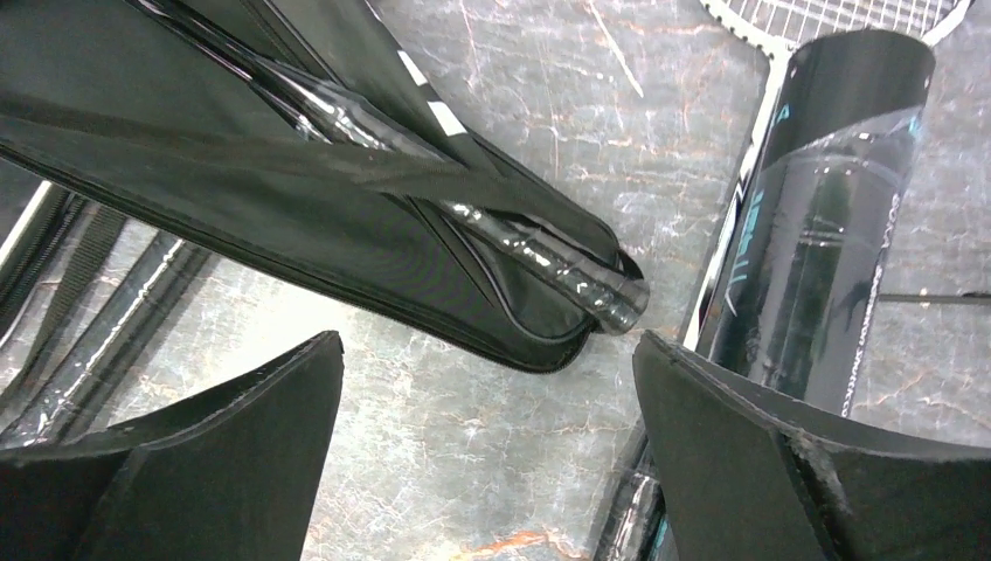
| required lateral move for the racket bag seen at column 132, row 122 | left |
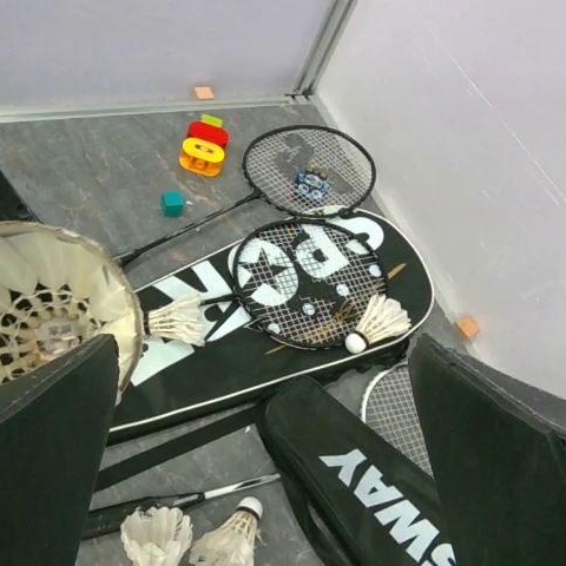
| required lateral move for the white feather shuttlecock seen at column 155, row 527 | left |
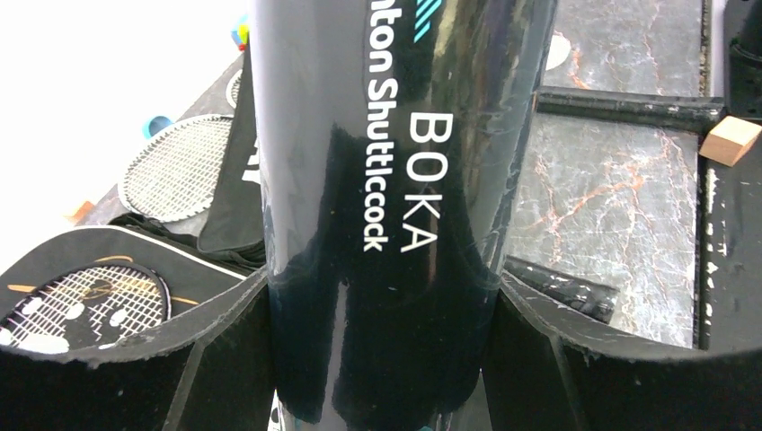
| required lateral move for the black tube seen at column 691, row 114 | right |
